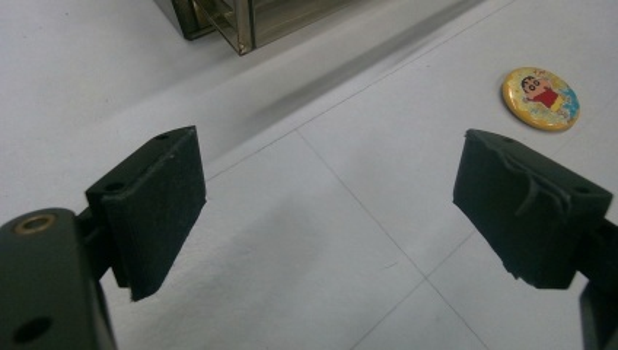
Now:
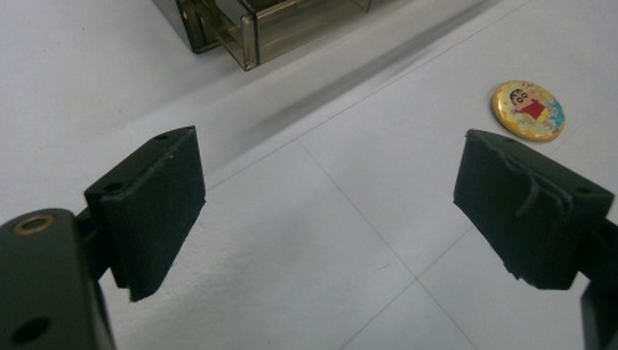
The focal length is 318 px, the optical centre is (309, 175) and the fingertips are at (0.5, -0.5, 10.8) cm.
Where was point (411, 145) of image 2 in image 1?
[417, 135]
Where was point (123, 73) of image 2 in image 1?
[109, 61]
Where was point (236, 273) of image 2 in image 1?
[232, 273]
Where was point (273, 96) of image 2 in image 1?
[270, 85]
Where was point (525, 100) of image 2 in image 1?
[537, 88]
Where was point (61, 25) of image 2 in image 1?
[43, 10]
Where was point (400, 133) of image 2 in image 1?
[405, 123]
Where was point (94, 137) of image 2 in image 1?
[77, 129]
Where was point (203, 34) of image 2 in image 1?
[195, 18]
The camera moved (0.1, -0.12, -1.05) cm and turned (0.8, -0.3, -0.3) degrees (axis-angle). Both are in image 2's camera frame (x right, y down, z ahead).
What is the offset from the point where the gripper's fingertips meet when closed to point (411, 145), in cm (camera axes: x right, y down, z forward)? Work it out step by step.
In image 1: (417, 135)
Lens distortion: small
Corrected for the turn = (417, 135) rotated by (-0.8, 0.3, 0.3) degrees = (419, 140)
Shift in x = 419 − 411 = 8 px, too small to triangulate
Depth by eye ≈ 17.7 cm
Right of the camera = (x − centre x) × depth ÷ focal length = (411 − 309) × 17.7 ÷ 318 = 5.7 cm
Down from the camera = (y − centre y) × depth ÷ focal length = (145 − 175) × 17.7 ÷ 318 = -1.7 cm
Offset = (right, down, depth) − fingertips = (5.7, -1.7, 17.7) − (0.5, -0.5, 10.8) = (5.2, -1.2, 6.9) cm
Would closing now pinch that exact spot? no
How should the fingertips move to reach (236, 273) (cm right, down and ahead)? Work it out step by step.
In image 1: (232, 273)
Lens distortion: small
Corrected for the turn = (232, 273) rotated by (-0.8, 0.3, 0.3) degrees = (233, 277)
Shift in y = 277 − 273 = 4 px, too small to triangulate
Depth by eye ≈ 13.7 cm
Right of the camera = (x − centre x) × depth ÷ focal length = (236 − 309) × 13.7 ÷ 318 = -3.1 cm
Down from the camera = (y − centre y) × depth ÷ focal length = (273 − 175) × 13.7 ÷ 318 = 4.2 cm
Offset = (right, down, depth) − fingertips = (-3.1, 4.2, 13.7) − (0.5, -0.5, 10.8) = (-3.6, 4.7, 2.9) cm
Would closing now pinch that exact spot? no
